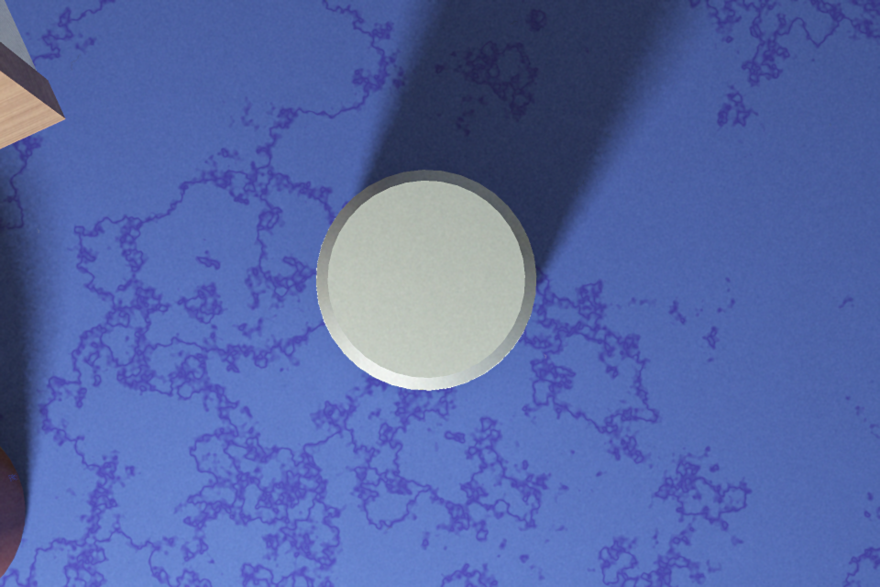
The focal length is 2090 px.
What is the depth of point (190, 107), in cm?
80.9
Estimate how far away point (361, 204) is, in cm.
69.9
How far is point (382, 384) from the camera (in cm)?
80.6
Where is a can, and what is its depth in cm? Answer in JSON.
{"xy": [426, 280], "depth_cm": 69.8}
